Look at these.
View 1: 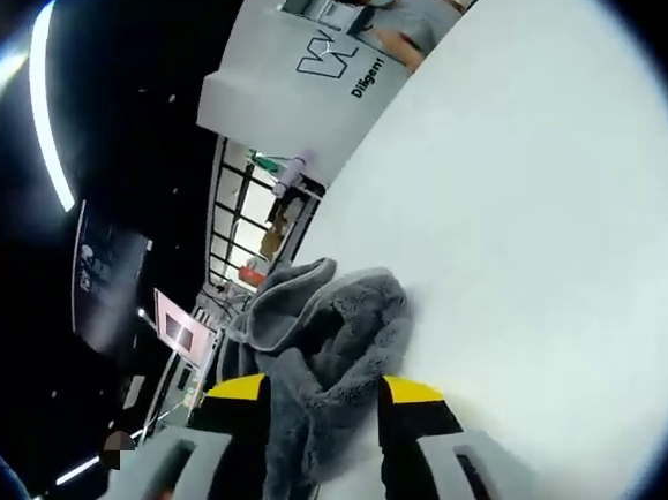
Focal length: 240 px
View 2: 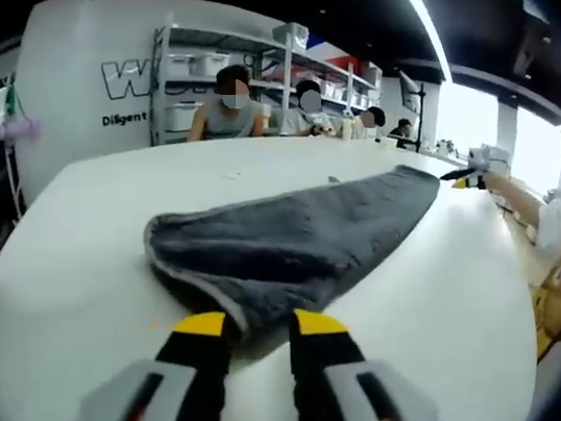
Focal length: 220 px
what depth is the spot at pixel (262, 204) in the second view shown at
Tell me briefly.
Maybe 26.5 centimetres.
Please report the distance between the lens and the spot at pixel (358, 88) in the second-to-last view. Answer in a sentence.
That's 192.4 centimetres.
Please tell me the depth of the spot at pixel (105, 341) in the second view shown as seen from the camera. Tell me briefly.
9.5 centimetres from the camera.
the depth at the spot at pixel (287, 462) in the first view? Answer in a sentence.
That's 11.8 centimetres.
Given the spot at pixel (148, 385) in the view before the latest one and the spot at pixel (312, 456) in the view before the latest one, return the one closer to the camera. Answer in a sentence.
The spot at pixel (312, 456) in the view before the latest one is nearer.
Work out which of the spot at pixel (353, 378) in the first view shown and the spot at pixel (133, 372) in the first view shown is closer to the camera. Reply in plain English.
The spot at pixel (353, 378) in the first view shown, I think.
